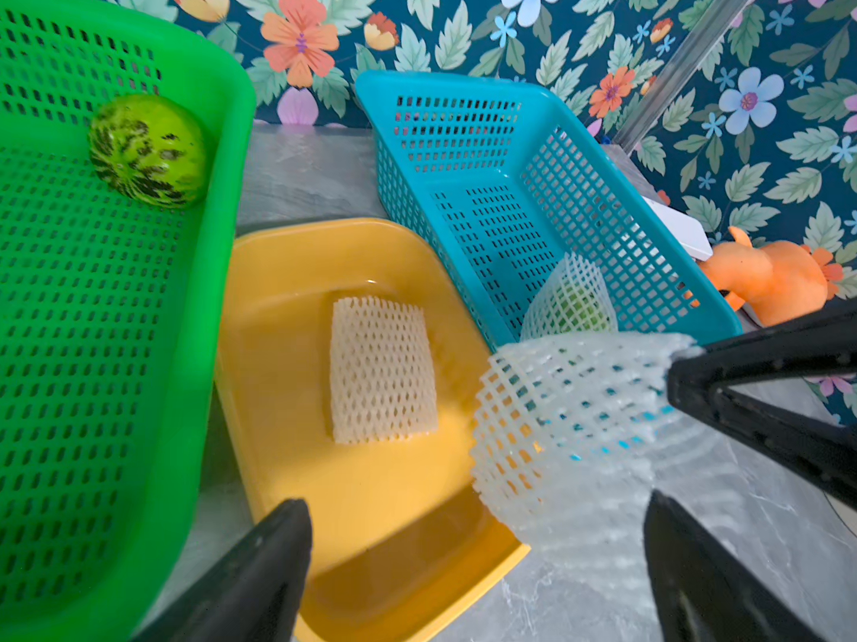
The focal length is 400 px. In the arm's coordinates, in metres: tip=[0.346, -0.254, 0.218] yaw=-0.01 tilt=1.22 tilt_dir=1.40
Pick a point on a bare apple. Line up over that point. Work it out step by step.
Bare apple: at (148, 149)
Going straight down, the gripper lands at: (353, 603)
Error right in the picture ≈ -0.196 m
Error up in the picture ≈ 0.220 m
Picture right, in the arm's axes = (cos(yaw), sin(yaw)) = (cos(-0.01), sin(-0.01)) = (1.000, -0.010)
Picture up, in the arm's axes = (-sin(yaw), cos(yaw)) = (0.010, 1.000)
Move = error right × picture right + error up × picture up = -0.196 × (1.000, -0.010) + 0.220 × (0.010, 1.000) = (-0.194, 0.222) m
Target = tip + move = (0.346, -0.254) + (-0.194, 0.222) = (0.152, -0.032) m
Distance to move = √((-0.194)² + 0.222²) = 0.295 m
Already lined up (within 0.02 m)? 0.295 ≥ 0.02, so no
